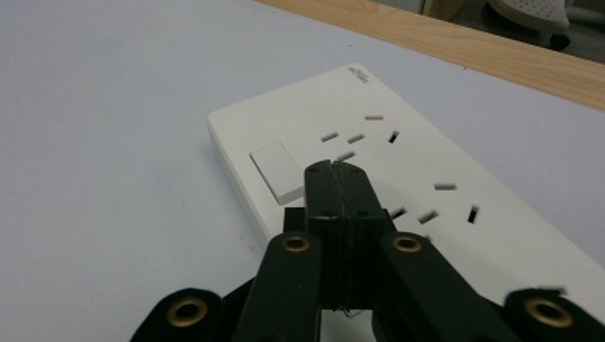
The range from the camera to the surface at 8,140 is 7 in.
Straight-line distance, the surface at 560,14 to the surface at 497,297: 66 in.
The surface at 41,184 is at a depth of 6 in.
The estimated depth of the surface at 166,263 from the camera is 5 in.
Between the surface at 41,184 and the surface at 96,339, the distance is 3 in.
